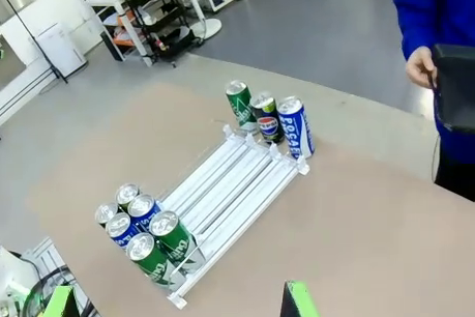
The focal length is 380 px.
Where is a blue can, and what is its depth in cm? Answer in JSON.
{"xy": [120, 228], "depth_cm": 64.7}
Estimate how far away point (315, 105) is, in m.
2.188
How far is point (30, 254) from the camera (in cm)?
115.2
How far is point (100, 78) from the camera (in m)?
3.689
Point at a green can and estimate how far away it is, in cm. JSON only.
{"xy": [237, 91], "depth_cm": 80.3}
